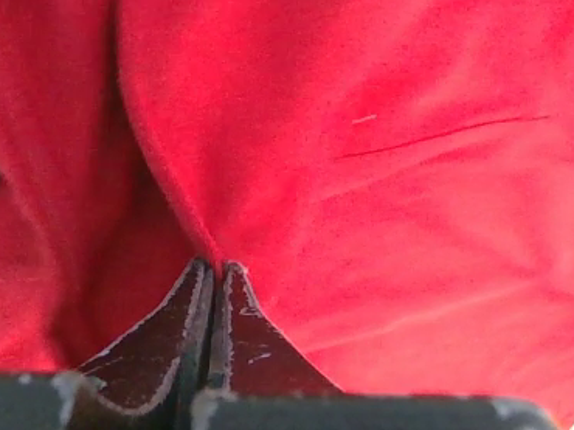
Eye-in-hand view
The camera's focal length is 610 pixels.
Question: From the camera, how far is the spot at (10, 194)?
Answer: Depth: 6.5 inches.

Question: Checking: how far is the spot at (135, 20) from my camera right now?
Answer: Roughly 6.1 inches from the viewpoint.

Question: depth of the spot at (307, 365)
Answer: Maybe 3.4 inches.

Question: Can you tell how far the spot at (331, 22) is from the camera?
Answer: Roughly 6.7 inches.

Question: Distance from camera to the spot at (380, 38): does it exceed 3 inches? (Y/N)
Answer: Y

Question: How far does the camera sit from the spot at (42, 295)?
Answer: Around 7.1 inches.

